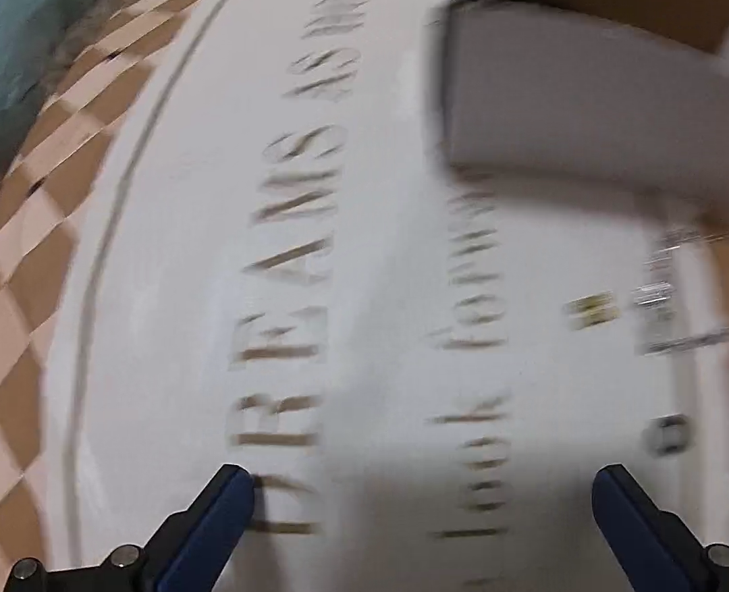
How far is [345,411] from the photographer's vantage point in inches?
4.67

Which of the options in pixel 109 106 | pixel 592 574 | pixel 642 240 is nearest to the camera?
pixel 592 574

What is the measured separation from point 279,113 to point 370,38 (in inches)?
2.67

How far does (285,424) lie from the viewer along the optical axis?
0.12 m

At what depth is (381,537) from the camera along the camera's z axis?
0.10 m

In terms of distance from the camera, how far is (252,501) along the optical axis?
0.358 ft

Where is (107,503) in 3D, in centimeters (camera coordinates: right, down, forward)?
(-9.6, 6.9, 11.4)

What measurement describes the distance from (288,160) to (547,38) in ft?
0.34

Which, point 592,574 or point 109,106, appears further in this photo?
point 109,106

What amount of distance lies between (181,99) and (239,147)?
62mm

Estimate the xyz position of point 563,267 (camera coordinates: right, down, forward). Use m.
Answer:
(0.067, -0.011, 0.129)

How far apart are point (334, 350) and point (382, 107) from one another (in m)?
0.10

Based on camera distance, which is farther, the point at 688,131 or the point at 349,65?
the point at 349,65

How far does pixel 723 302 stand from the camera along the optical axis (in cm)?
11.7

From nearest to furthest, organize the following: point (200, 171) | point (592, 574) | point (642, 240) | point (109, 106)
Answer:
1. point (592, 574)
2. point (642, 240)
3. point (200, 171)
4. point (109, 106)

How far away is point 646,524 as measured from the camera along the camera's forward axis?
0.06 m

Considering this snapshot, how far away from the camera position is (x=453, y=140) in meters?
0.13

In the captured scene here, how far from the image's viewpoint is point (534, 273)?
0.423 ft

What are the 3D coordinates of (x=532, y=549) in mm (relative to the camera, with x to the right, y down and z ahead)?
(48, 74, 97)

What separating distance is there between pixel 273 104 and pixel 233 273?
0.276 ft

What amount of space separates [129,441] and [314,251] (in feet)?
0.30

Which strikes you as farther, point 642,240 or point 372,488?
point 642,240

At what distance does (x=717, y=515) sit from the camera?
0.292 ft
